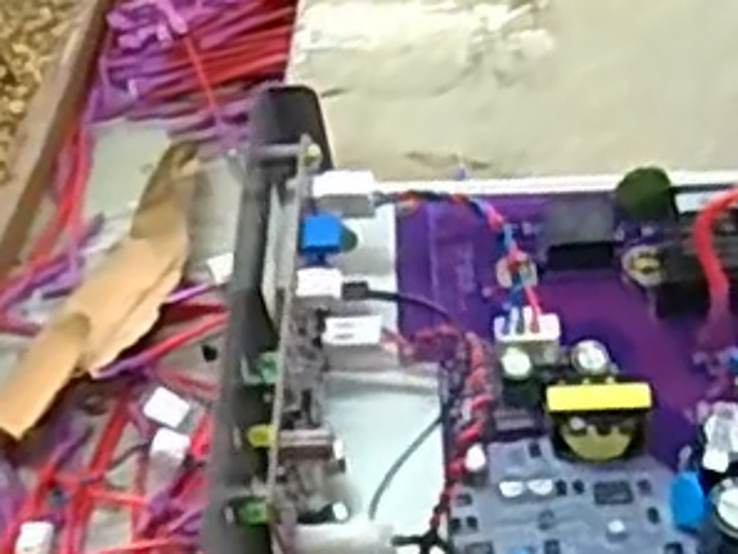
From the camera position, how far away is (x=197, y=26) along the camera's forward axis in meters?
0.750

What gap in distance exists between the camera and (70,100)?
2.493 feet

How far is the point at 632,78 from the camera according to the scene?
2.120 feet

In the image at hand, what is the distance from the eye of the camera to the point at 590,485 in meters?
0.376

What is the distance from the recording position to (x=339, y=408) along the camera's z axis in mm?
417

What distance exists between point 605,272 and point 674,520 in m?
0.074

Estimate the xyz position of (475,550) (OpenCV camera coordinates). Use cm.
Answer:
(2.7, 6.9, 37.0)

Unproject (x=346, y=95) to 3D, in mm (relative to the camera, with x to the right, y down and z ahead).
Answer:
(-10, -81, 660)

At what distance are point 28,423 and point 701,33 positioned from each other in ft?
1.124

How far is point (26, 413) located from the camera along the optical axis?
2.108 feet

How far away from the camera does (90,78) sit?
30.09 inches

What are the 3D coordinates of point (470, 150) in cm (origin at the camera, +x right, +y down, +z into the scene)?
(4.4, -5.5, 63.4)

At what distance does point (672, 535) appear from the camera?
0.367 metres

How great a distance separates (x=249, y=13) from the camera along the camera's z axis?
0.746 meters

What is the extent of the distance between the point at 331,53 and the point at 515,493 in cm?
33.9
